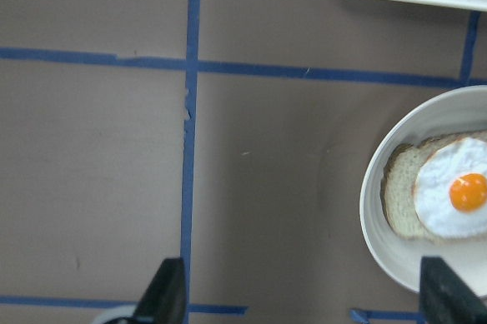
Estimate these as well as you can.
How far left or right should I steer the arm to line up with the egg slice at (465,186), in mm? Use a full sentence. In the left-right direction, the egg slice at (465,186) is displaced from the claw by 154 mm to the right.
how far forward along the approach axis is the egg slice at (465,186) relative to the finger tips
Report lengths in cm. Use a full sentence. Depth-wise, along the approach, the egg slice at (465,186) lies in front of the fingers by 17.1 cm.
